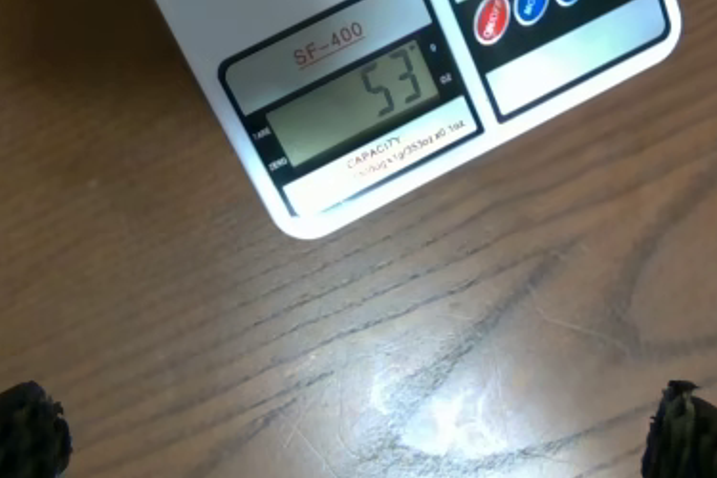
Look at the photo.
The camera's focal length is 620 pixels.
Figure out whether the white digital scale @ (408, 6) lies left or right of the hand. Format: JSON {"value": "right"}
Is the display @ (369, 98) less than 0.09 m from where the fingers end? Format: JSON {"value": false}
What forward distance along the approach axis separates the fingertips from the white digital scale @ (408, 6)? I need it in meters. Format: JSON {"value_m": 0.125}
